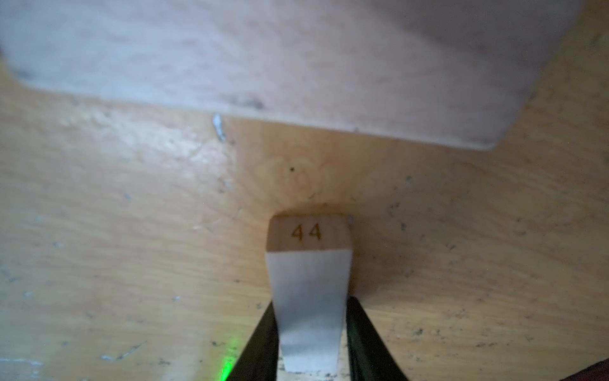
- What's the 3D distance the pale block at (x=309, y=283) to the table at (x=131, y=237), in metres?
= 0.060
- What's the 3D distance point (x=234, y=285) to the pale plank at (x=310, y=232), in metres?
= 0.044
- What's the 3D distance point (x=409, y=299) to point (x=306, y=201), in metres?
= 0.069
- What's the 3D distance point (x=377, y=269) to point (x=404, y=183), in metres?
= 0.037
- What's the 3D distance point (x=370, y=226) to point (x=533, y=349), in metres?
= 0.156
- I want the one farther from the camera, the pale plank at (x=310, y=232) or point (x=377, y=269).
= point (x=377, y=269)
